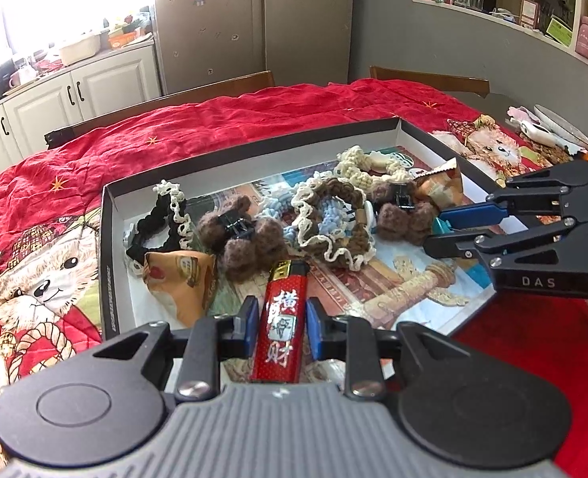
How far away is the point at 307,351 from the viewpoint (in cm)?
15.8

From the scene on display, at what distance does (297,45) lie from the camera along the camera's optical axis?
113.8 centimetres

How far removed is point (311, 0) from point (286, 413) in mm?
1454

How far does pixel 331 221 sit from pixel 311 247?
0.04 m

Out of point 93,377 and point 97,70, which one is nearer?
point 93,377

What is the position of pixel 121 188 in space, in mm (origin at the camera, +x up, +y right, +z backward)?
(41, -143, -213)

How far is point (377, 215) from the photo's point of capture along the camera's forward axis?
8.38 inches

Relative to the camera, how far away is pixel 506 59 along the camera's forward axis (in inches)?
26.48

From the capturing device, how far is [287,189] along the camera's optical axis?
25.1cm

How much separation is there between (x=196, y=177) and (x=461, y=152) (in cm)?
33.2

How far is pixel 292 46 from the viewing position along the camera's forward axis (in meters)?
1.13

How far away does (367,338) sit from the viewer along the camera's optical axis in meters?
0.09

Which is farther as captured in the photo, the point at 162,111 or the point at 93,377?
the point at 162,111

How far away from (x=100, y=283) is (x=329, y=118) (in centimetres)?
34.8

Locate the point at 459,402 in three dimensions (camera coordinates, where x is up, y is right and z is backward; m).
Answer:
(-0.037, 0.037, -0.051)

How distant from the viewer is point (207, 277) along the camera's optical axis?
170mm

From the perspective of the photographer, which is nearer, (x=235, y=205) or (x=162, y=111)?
(x=235, y=205)
